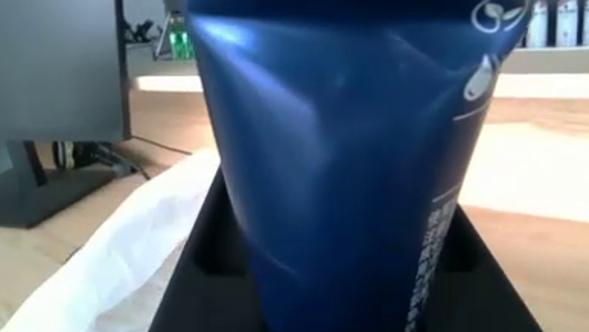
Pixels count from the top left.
The depth of pixel x=569, y=191 minus the depth of pixel x=341, y=238 comes out to 17.8 inches.
Relative to the camera, pixel x=108, y=58 sits at a depth of 24.4 inches.
The lotion tube near x=352, y=98 sits 1.9 inches from the camera.
The segment joining pixel x=20, y=215 and the lotion tube near x=352, y=98 has a length of 29.3 inches.
Measured from the camera, pixel x=11, y=180 is 32.1 inches away.
The distance from the camera to pixel x=98, y=168 is 33.3 inches.
From where the picture was taken, pixel x=460, y=23 is about 1.9 inches away.
The scene depth at pixel x=20, y=215 is 26.8 inches.
